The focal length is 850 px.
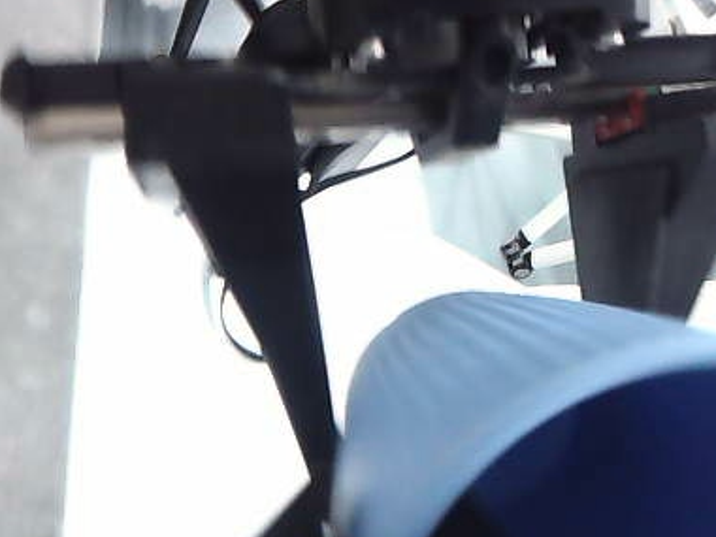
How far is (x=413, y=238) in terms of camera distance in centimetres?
64.8

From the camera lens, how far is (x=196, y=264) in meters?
0.470

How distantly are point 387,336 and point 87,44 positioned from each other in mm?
394

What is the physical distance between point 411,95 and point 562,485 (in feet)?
0.280

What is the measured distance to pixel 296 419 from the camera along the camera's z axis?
0.149 meters

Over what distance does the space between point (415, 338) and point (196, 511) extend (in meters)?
0.288

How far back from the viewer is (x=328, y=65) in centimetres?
16.7

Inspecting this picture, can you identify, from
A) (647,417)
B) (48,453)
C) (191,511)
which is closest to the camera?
(647,417)

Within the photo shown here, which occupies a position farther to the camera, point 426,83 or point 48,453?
point 48,453

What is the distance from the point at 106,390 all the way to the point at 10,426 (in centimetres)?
4.9

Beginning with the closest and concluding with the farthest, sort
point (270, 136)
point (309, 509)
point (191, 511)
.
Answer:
1. point (309, 509)
2. point (270, 136)
3. point (191, 511)

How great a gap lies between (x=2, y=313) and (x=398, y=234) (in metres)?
0.321

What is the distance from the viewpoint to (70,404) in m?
0.374

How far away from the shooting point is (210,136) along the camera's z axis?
13.5cm

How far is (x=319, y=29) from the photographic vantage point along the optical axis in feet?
0.523

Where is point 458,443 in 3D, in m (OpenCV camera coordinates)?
(0.010, 0.017, 0.080)

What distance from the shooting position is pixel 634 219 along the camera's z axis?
180 mm

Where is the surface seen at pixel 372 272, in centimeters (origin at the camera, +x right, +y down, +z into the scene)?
(1.0, 0.3, 58.5)

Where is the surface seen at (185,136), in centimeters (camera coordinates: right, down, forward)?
(-2.7, -2.1, 13.5)

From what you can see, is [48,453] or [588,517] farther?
[48,453]

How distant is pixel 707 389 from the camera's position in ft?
0.480

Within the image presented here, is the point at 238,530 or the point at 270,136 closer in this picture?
the point at 270,136

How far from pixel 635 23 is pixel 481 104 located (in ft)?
0.109
